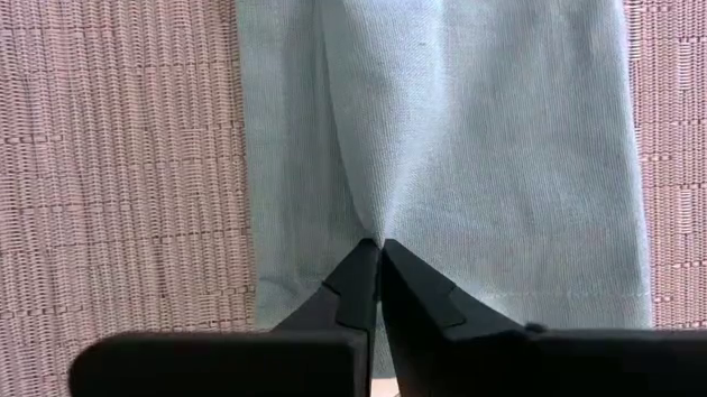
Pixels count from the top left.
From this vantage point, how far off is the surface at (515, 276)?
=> approximately 128mm
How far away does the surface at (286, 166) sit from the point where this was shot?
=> approximately 123mm
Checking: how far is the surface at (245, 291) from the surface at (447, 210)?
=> approximately 76mm
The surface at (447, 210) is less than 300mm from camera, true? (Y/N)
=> Y
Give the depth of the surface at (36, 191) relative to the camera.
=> approximately 121mm
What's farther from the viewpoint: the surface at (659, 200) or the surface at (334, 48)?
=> the surface at (659, 200)
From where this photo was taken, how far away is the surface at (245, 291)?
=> approximately 129mm
